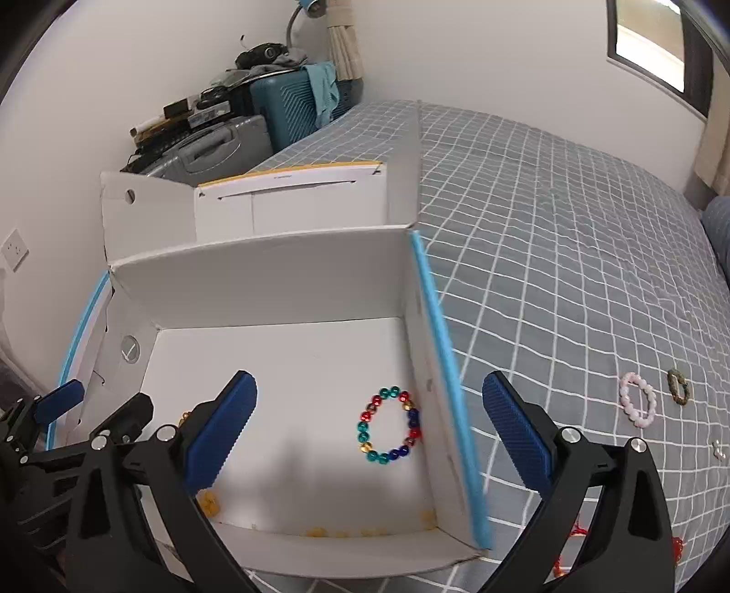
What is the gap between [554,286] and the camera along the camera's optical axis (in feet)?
1.11

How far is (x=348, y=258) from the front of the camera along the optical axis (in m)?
0.24

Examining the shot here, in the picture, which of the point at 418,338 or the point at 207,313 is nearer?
the point at 418,338

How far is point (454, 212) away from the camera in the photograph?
47.5cm

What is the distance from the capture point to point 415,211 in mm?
222

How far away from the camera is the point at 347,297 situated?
0.28 m

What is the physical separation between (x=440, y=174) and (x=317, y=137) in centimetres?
45.8

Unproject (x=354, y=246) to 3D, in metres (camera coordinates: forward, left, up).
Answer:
(0.231, 0.015, 0.042)

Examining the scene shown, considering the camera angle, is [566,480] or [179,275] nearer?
[566,480]

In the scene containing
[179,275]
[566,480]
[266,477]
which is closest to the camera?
[566,480]

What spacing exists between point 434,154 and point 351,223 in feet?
1.33

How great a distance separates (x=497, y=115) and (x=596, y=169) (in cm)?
41.8

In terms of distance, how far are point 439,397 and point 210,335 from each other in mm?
273

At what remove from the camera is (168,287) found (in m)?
0.24

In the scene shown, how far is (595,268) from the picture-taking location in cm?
36.8

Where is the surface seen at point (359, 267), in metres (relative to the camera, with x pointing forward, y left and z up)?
(0.249, 0.012, 0.026)

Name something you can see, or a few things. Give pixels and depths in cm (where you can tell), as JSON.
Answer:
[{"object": "grey checked bed cover", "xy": [548, 228], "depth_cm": 44.4}, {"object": "pink bracelet", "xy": [628, 402]}]

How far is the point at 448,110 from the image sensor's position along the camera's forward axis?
2.721 feet
